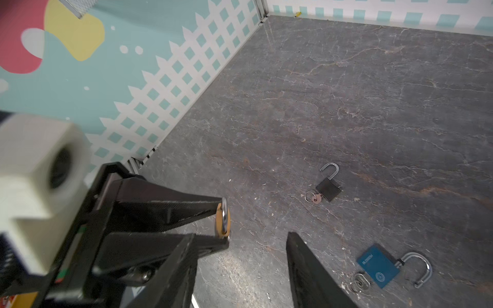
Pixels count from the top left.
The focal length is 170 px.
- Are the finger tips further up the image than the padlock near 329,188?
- No.
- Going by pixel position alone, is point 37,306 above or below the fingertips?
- Below.
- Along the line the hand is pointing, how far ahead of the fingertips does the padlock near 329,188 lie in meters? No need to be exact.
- ~0.18 m.
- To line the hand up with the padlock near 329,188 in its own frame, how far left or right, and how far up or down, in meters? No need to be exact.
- Right 0.16 m, down 0.11 m.
